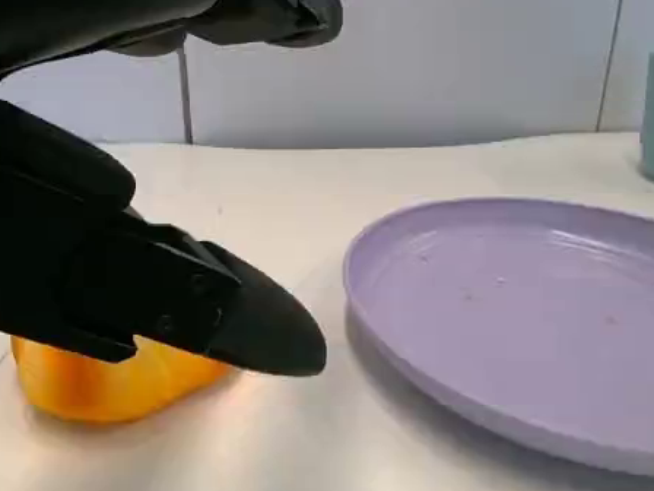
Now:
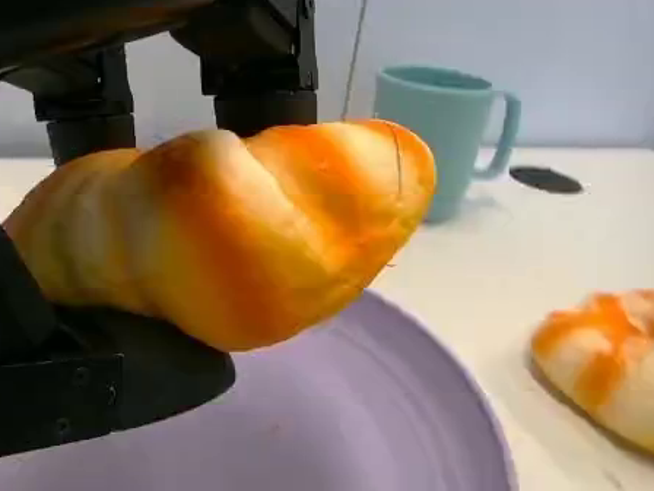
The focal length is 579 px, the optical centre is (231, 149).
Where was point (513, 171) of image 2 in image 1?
out of view
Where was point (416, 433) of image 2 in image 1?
out of view
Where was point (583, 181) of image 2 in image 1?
out of view
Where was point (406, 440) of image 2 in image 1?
out of view
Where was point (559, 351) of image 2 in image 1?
out of view
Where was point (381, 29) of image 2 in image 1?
[642, 17]
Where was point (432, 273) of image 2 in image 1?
out of view
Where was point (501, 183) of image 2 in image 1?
out of view
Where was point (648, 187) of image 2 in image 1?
out of view
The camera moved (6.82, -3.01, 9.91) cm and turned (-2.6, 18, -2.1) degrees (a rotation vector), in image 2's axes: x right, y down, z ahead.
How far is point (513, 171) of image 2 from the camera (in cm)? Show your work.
Same point in image 1: out of view, so can't triangulate
Estimated depth ≈ 48.5 cm
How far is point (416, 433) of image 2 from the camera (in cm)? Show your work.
Same point in image 1: out of view, so can't triangulate
Estimated depth ≈ 20.9 cm
